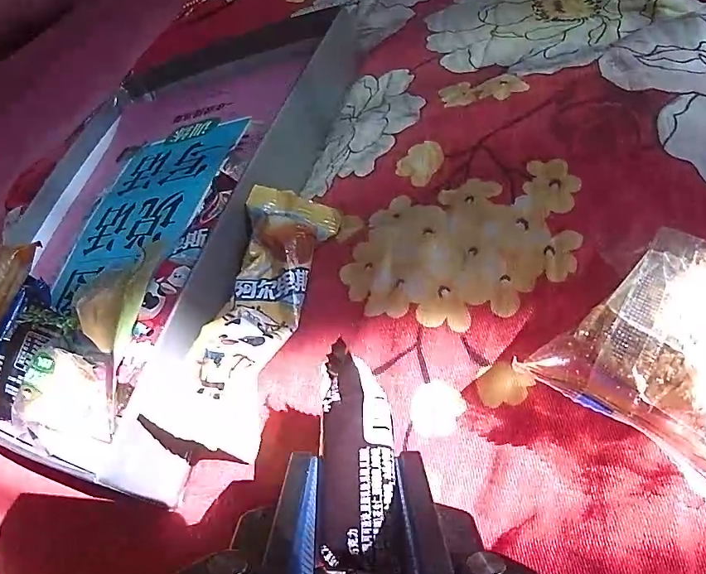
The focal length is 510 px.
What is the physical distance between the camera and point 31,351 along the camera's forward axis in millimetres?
224

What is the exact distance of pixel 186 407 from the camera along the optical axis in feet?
0.520

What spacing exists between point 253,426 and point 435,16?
27.5cm

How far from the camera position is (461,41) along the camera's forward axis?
0.262m

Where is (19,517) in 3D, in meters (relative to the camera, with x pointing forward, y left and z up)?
(0.190, 0.164, -0.107)

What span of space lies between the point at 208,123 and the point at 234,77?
53 millimetres

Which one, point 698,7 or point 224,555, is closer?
point 224,555

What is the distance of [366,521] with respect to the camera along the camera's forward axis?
0.316 ft

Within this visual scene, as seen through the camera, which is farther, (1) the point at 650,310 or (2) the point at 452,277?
(2) the point at 452,277

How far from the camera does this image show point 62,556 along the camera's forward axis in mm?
166

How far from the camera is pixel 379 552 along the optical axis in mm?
93

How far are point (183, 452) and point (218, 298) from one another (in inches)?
2.38

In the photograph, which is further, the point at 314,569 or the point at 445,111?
the point at 445,111

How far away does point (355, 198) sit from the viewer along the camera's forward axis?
0.212m

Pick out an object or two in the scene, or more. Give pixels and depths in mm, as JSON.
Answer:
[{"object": "yellow cartoon packet", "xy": [265, 287], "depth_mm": 191}, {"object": "red floral bedspread", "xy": [613, 87], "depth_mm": 176}, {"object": "dark printed wrapper", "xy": [360, 468], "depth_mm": 102}]

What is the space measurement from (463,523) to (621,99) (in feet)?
0.555

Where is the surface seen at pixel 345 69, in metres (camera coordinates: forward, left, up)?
(0.287, 0.005, 0.131)

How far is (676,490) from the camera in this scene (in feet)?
0.330
